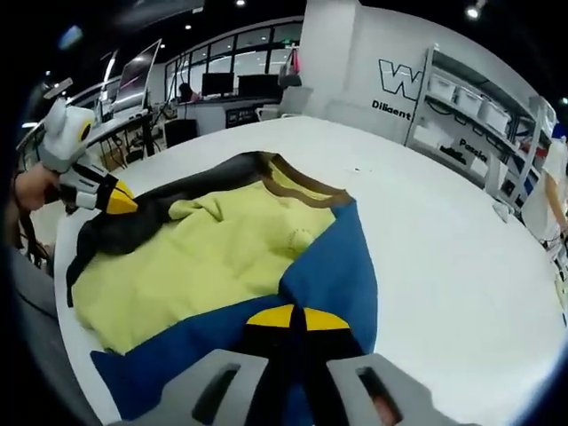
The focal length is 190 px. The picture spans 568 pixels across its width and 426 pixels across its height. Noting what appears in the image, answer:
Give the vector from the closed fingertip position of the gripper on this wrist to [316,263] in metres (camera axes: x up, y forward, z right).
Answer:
(0.021, 0.026, 0.007)

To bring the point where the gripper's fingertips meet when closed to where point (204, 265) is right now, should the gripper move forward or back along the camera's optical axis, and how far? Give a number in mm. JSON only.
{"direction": "forward", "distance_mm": 31}

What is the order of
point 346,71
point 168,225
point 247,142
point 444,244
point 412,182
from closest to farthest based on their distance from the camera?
point 168,225
point 444,244
point 412,182
point 247,142
point 346,71

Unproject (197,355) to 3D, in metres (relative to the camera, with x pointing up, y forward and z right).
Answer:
(-0.091, 0.090, -0.066)

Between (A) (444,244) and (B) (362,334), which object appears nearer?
(B) (362,334)

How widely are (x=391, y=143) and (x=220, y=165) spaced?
0.815 meters

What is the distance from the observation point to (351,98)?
80.48 inches

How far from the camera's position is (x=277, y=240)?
18.2 cm

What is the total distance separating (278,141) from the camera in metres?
0.493

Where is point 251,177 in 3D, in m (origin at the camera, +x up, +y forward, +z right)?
(0.069, 0.278, -0.067)

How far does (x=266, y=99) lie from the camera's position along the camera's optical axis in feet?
6.553

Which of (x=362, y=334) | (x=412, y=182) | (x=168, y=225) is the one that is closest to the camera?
(x=362, y=334)

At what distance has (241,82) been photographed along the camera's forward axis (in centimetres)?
270.5

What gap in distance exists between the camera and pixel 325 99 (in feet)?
6.636

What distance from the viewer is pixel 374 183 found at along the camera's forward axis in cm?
35.6

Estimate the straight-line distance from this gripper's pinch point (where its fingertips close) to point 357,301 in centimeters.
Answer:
3.9

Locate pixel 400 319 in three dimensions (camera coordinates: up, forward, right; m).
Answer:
(-0.093, 0.141, 0.101)

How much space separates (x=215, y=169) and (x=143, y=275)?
0.569 feet

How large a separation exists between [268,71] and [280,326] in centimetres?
392.5

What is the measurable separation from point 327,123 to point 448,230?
0.790m

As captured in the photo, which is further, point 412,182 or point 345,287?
point 412,182

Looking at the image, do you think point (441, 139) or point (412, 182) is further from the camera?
point (441, 139)

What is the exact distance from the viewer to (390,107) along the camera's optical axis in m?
1.867

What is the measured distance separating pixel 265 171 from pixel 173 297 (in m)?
0.220

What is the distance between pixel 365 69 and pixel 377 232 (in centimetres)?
260.6

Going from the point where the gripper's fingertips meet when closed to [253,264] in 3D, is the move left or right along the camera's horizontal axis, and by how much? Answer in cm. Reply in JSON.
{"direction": "left", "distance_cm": 4.9}

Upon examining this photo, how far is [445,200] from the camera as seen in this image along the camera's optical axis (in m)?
0.365
